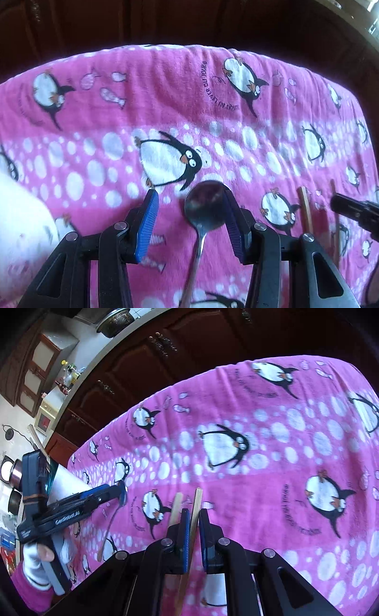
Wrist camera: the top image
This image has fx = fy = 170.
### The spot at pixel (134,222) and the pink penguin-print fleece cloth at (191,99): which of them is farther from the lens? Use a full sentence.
Of the spot at pixel (134,222) and the pink penguin-print fleece cloth at (191,99), the one with the larger depth is the pink penguin-print fleece cloth at (191,99).

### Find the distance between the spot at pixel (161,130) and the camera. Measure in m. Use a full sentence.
In camera coordinates, the spot at pixel (161,130) has a depth of 0.147m.

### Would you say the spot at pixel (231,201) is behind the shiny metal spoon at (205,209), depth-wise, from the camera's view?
Nope

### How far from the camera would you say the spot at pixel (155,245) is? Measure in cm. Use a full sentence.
The spot at pixel (155,245) appears at a camera distance of 11.5cm.

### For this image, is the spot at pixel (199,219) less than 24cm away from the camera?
Yep

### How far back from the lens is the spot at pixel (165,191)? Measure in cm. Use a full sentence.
Looking through the camera, the spot at pixel (165,191) is about 13.4cm away.

